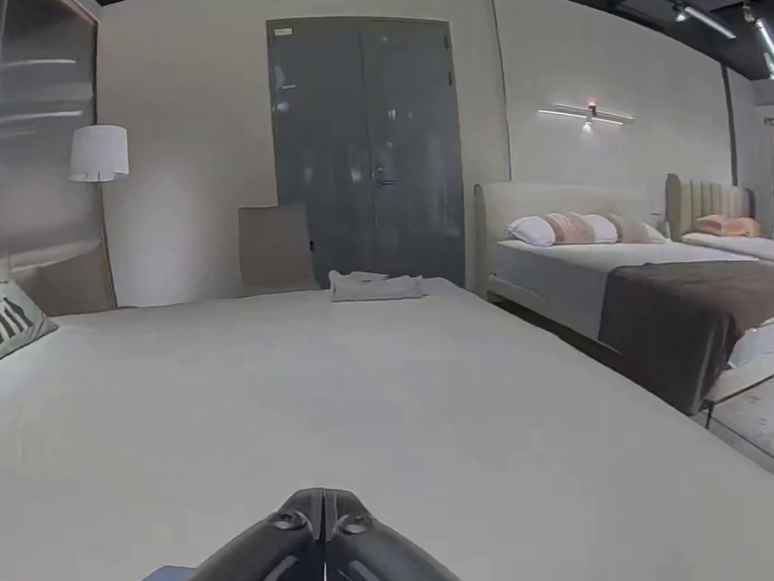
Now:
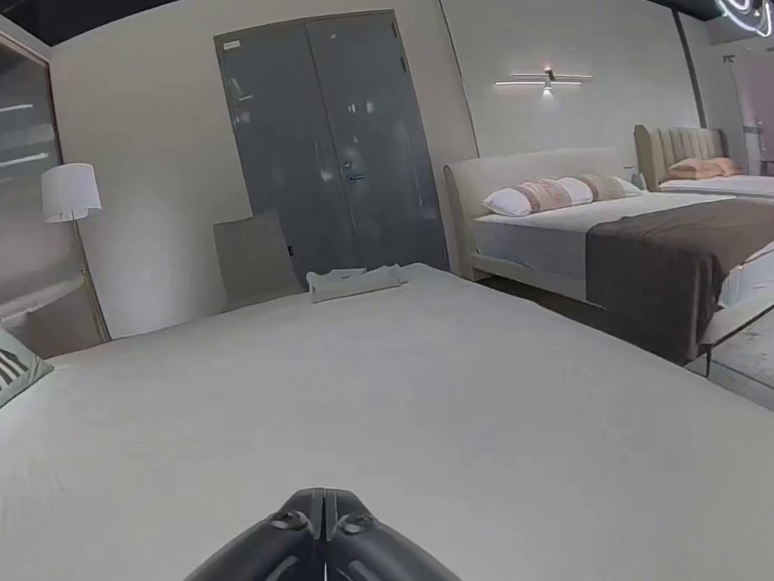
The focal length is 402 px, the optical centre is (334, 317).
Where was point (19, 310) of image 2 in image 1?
[31, 263]
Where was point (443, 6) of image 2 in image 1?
[498, 26]
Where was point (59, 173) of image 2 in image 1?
[92, 132]
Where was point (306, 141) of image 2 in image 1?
[342, 139]
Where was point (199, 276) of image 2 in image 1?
[215, 257]
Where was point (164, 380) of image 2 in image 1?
[173, 357]
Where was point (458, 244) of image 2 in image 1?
[476, 265]
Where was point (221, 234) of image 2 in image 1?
[245, 219]
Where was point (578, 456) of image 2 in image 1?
[590, 497]
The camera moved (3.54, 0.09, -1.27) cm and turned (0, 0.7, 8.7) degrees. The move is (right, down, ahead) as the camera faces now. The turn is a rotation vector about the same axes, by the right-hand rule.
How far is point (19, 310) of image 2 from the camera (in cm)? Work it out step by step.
In image 1: (31, 263)
Lens distortion: too large to triangulate
Depth ≈ 180.8 cm
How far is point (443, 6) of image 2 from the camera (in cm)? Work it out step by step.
In image 1: (498, 26)
Lens distortion: too large to triangulate
Depth ≈ 264.6 cm
